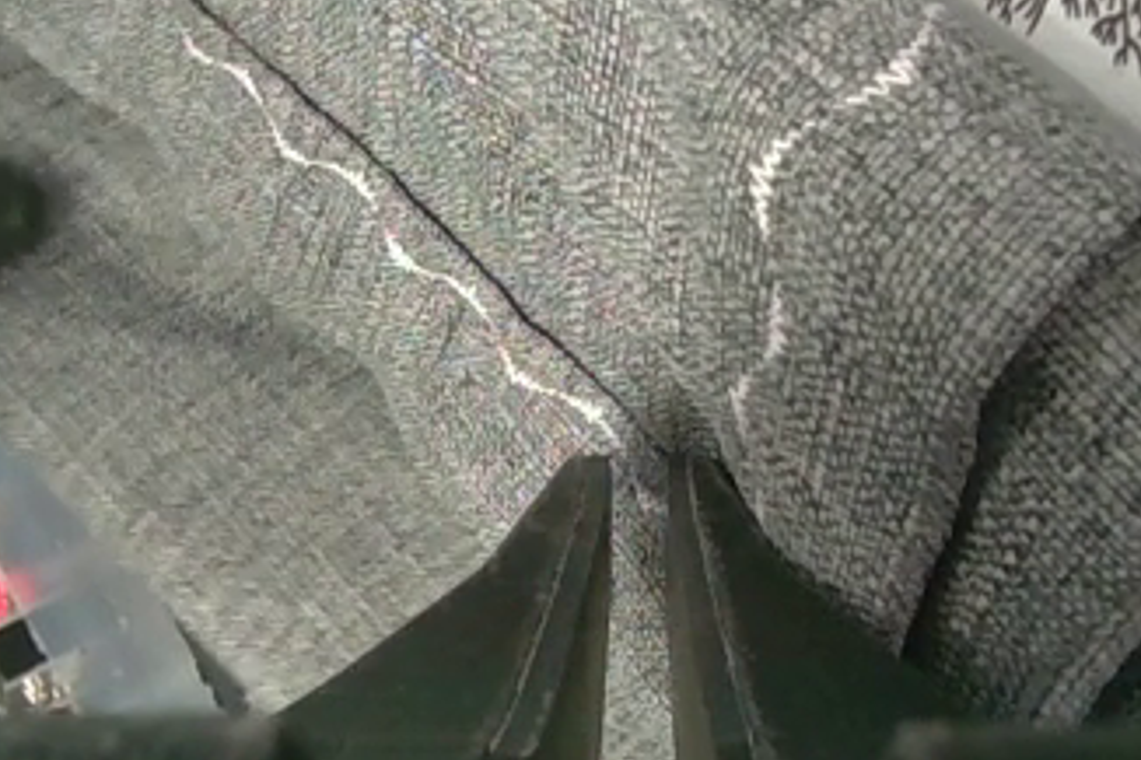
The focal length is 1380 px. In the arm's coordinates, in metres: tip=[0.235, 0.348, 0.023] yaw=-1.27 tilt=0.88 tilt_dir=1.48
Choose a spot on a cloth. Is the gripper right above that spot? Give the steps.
Cloth: at (491, 138)
Where the gripper would land: (642, 484)
Error right in the image ≈ -0.023 m
Error up in the image ≈ 0.032 m
Image right, in the arm's axes = (cos(yaw), sin(yaw)) = (cos(-1.27), sin(-1.27)) = (0.296, -0.955)
Image up, in the arm's axes = (-sin(yaw), cos(yaw)) = (0.955, 0.296)
Move = error right · image right + error up · image up = -0.023 · (0.296, -0.955) + 0.032 · (0.955, 0.296) = (0.024, 0.031) m
New position = tip + move = (0.235, 0.348) + (0.024, 0.031) = (0.259, 0.379) m
Length of the move = √(0.024² + 0.031²) = 0.039 m
Lined up (within 0.02 m)? 0.039 ≥ 0.02, so no
